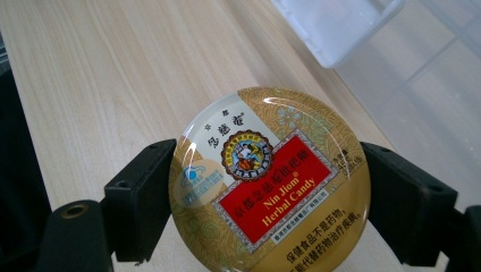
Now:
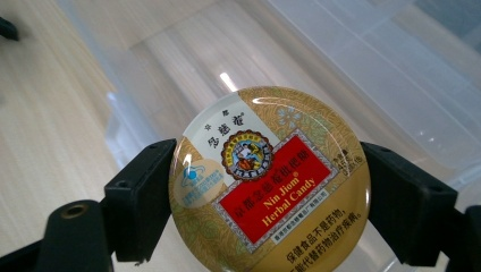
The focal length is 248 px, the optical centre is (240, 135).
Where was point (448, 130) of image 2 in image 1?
out of view
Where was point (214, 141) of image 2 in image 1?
moved
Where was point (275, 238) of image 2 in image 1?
moved
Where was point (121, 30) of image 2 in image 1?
out of view
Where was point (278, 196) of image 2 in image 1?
moved
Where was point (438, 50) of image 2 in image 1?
out of view
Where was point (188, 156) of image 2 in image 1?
moved
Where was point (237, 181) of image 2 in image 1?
moved
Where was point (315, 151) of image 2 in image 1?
moved
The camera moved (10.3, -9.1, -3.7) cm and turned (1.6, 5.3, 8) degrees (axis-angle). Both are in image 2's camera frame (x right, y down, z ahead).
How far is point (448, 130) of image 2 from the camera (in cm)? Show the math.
In image 1: out of view, so can't triangulate
Depth by eye ≈ 26.6 cm
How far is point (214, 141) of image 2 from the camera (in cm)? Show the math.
In image 1: it moved, so can't triangulate
Depth by eye ≈ 7.6 cm
